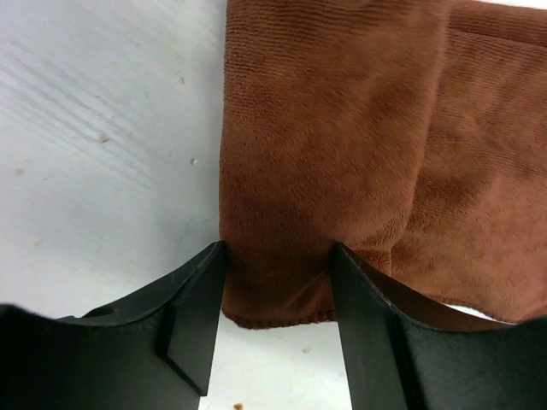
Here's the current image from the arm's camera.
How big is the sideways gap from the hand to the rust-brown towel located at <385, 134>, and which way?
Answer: 4.3 cm right to line up with the rust-brown towel located at <385, 134>.
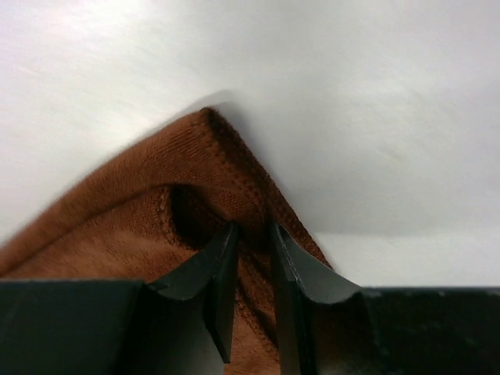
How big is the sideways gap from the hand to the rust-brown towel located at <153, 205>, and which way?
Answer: 4.6 cm left to line up with the rust-brown towel located at <153, 205>.
